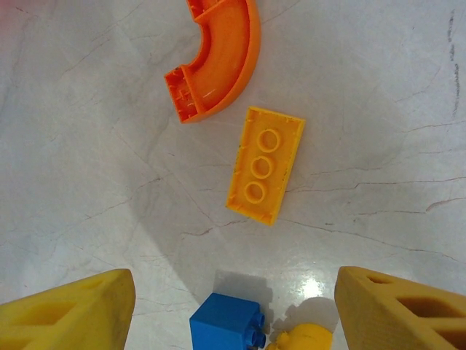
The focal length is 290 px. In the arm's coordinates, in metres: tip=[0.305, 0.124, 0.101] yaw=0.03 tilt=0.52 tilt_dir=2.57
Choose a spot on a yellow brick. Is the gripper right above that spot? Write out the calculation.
Yellow brick: at (264, 165)
Where the gripper would land: (297, 209)
Offset right in the picture ≈ -0.018 m
Offset up in the picture ≈ 0.028 m
Picture right, in the arm's axes = (cos(yaw), sin(yaw)) = (cos(0.03), sin(0.03)) = (1.000, 0.030)
Picture up, in the arm's axes = (-sin(yaw), cos(yaw)) = (-0.030, 1.000)
Move = offset right · picture right + offset up · picture up = -0.018 · (1.000, 0.030) + 0.028 · (-0.030, 1.000) = (-0.019, 0.027) m
Goal = tip + move = (0.305, 0.124) + (-0.019, 0.027) = (0.286, 0.151) m
Length of the move = √((-0.019)² + 0.027²) = 0.033 m
Lined up (within 0.02 m)? 0.033 ≥ 0.02, so no
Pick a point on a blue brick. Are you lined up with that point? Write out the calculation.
Blue brick: at (226, 320)
Where the gripper would land: (297, 209)
Offset right in the picture ≈ -0.039 m
Offset up in the picture ≈ -0.074 m
Picture right, in the arm's axes = (cos(yaw), sin(yaw)) = (cos(0.03), sin(0.03)) = (1.000, 0.030)
Picture up, in the arm's axes = (-sin(yaw), cos(yaw)) = (-0.030, 1.000)
Move = offset right · picture right + offset up · picture up = -0.039 · (1.000, 0.030) + (-0.074) · (-0.030, 1.000) = (-0.037, -0.075) m
Goal = tip + move = (0.305, 0.124) + (-0.037, -0.075) = (0.268, 0.049) m
Length of the move = √((-0.037)² + (-0.075)²) = 0.084 m
Lined up (within 0.02 m)? 0.084 ≥ 0.02, so no
